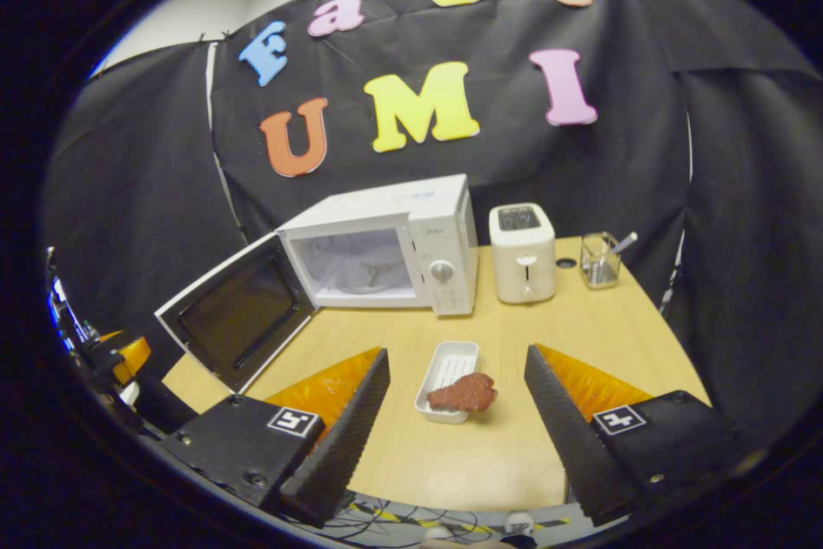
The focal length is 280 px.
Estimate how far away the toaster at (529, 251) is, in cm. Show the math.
Real size ~ 12.4 cm
Endpoints: (493, 256), (554, 249)
Apparent size = sqrt((554 - 493)**2 + (256 - 249)**2) = 61 px
Distance from the camera = focal length * real size / apparent size = 280 * 12.4 / 61 = 56.9 cm
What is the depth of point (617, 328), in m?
0.439
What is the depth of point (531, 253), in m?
0.525
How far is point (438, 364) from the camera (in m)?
0.422
